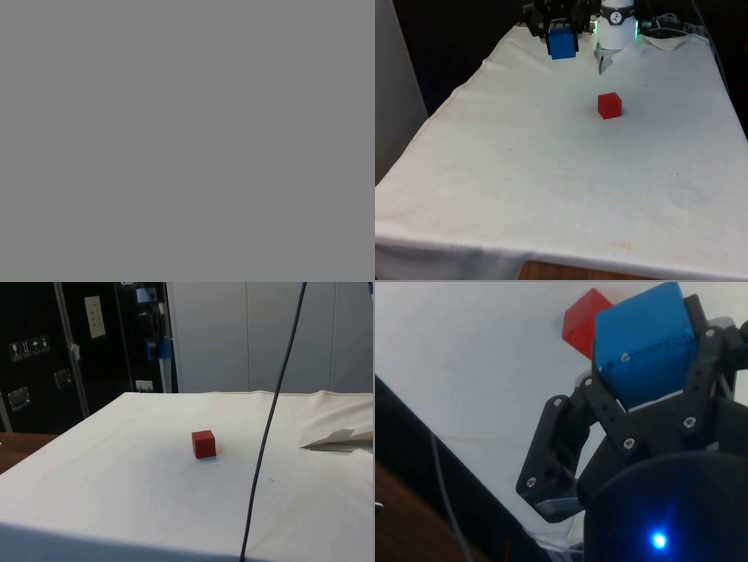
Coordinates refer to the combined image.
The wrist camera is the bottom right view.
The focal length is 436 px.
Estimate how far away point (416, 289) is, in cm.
51.5
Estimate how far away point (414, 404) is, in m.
0.67
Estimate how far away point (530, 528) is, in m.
0.94
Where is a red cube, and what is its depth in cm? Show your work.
Pixel: (581, 324)
Opposite edges: (573, 347), (596, 290)
Size in pixels = sqrt((596 - 573)**2 + (347 - 290)**2) = 61 px
Actual size ~ 7.0 cm
Depth = focal length * actual size / size in pixels = 436 * 7.0 / 61 = 50.0 cm
